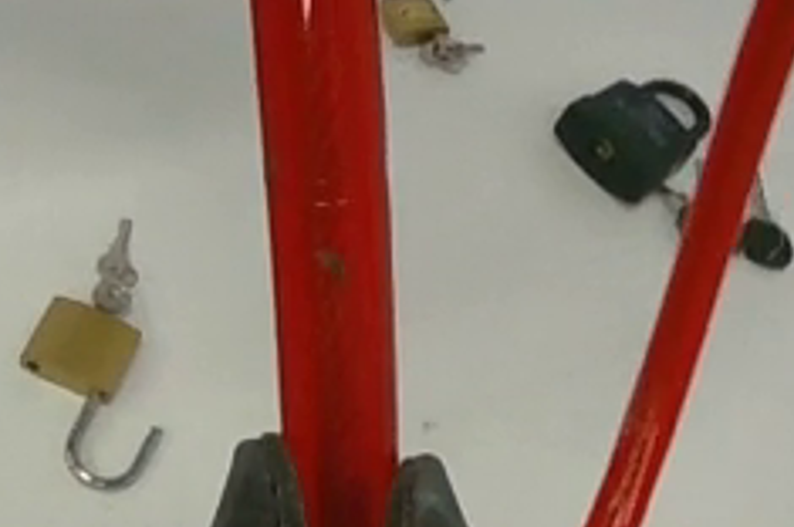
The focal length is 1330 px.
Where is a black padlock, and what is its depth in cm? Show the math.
Position in the image: (633, 133)
Opposite edges: (601, 93), (678, 169)
Size in the image = √((678 - 601)² + (169 - 93)²) = 108 px
Real size ≈ 5.2 cm
Depth = focal length × real size / size in the image = 1330 × 5.2 / 108 = 64.0 cm
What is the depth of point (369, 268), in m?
0.126
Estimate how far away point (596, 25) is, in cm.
71.1
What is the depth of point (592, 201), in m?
0.637
